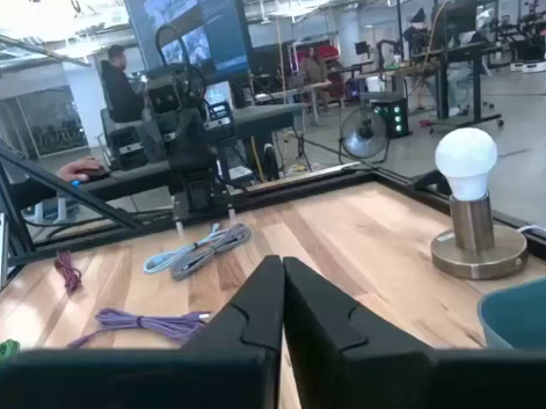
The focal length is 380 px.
depth to the spot at <414, 107>	478 centimeters
the spot at <540, 203> depth (from camera)	251 centimeters
how much farther the spot at <543, 204> is than the spot at <439, 202>	188 centimeters
the spot at <540, 203> → the spot at <439, 202> length	239 centimeters
closest to lens, the spot at <475, 116> or the spot at <227, 375>	the spot at <227, 375>
lens-to-spot at <397, 128> distance	421 centimeters
